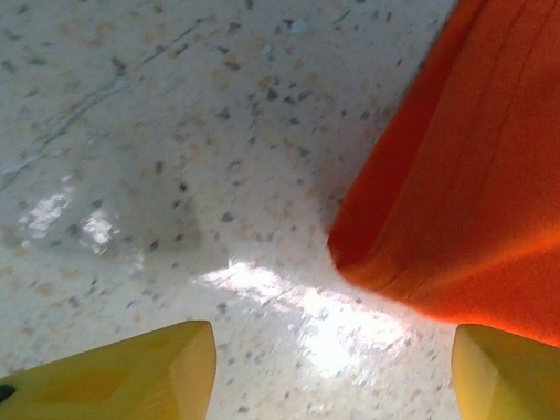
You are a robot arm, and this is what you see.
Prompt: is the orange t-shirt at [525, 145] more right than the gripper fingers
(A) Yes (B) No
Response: A

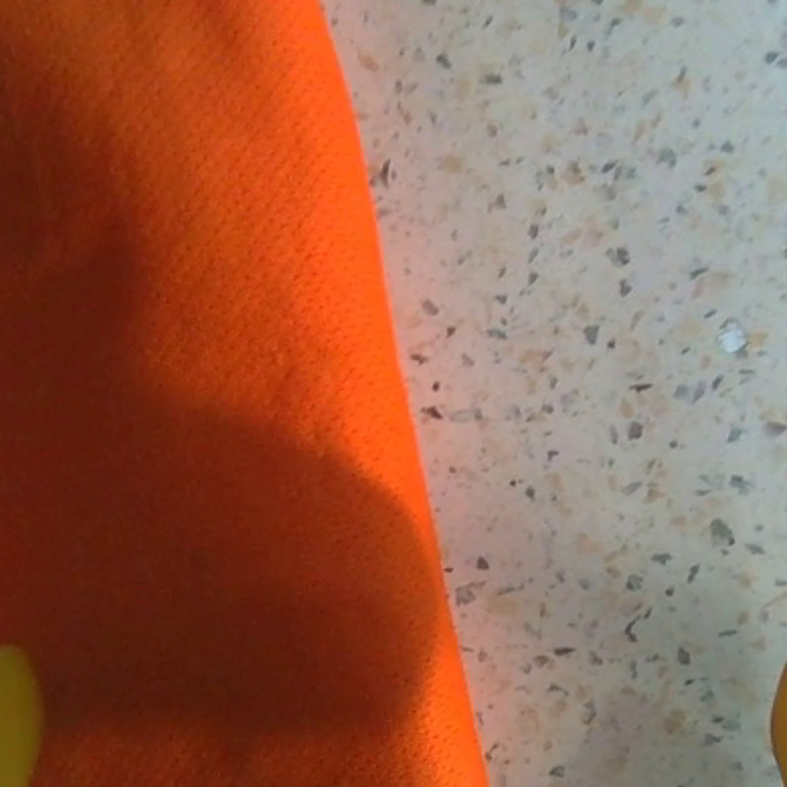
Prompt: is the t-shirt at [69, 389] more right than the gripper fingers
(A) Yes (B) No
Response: B

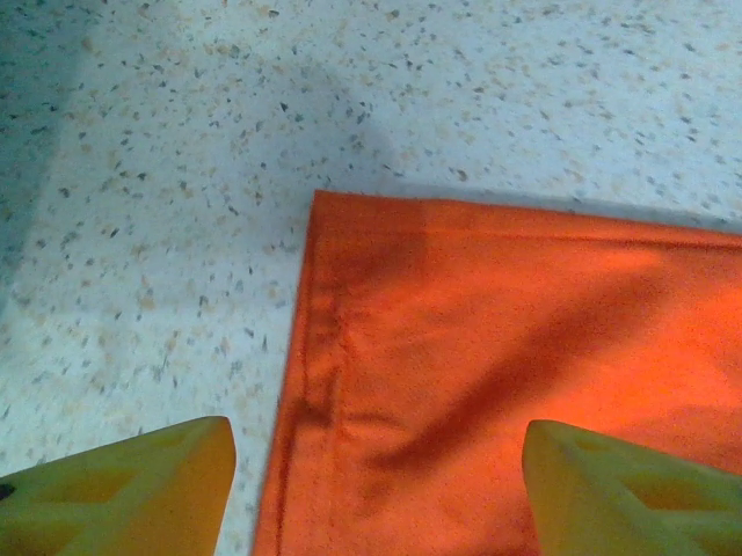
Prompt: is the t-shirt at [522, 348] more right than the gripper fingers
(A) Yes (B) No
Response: A

